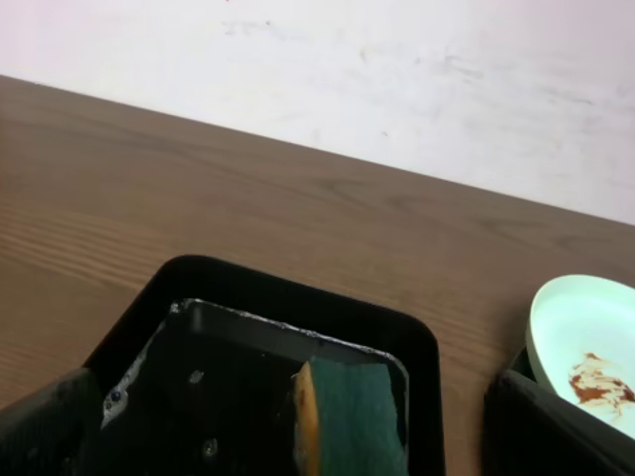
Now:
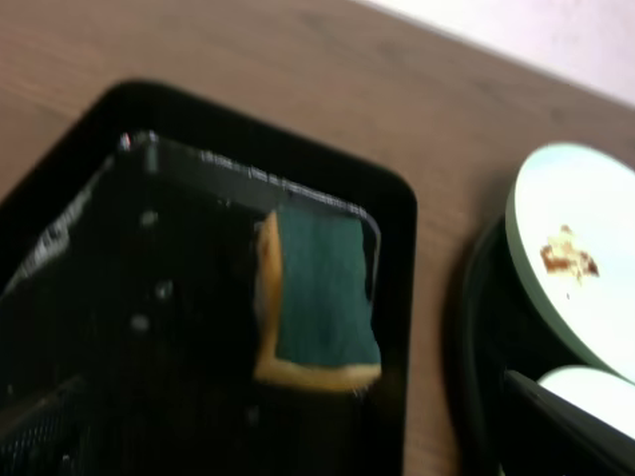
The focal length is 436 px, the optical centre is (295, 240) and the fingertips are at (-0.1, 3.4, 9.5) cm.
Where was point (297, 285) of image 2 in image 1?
[333, 435]
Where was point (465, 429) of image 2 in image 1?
out of view
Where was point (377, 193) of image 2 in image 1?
[400, 337]
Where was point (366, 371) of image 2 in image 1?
out of view
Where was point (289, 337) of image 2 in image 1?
out of view
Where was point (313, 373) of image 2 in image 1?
out of view
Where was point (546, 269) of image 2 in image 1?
[579, 399]
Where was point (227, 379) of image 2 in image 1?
out of view
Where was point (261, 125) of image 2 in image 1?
[291, 284]
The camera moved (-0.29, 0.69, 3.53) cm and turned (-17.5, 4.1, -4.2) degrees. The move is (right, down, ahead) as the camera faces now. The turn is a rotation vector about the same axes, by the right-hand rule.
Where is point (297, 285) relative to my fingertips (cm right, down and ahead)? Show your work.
Same point in image 1: (333, 435)
Lens distortion: small
Corrected for the turn = (333, 435) rotated by (17.5, -4.1, 4.2) degrees = (291, 291)
Parallax in x = 291 - 297 = -6 px, too small to triangulate
Depth by eye ≈ 20.8 cm
Right of the camera = (x - centre x) × depth / focal length = (297 - 295) × 20.8 / 436 = 0.1 cm
Down from the camera = (y - centre y) × depth / focal length = (285 - 240) × 20.8 / 436 = 2.1 cm
Offset = (right, down, depth) - fingertips = (0.1, 2.1, 20.8) - (-0.1, 3.4, 9.5) = (0.2, -1.3, 11.3) cm
Between the fingers? no
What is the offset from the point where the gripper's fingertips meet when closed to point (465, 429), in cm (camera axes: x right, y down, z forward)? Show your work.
Same point in image 1: out of view, so can't triangulate
Depth by eye ≈ 22.4 cm
Right of the camera = (x - centre x) × depth / focal length = (465 - 295) × 22.4 / 436 = 8.7 cm
Down from the camera = (y - centre y) × depth / focal length = (429 - 240) × 22.4 / 436 = 9.7 cm
Offset = (right, down, depth) - fingertips = (8.7, 9.7, 22.4) - (-0.1, 3.4, 9.5) = (8.8, 6.3, 12.9) cm
Between the fingers? no
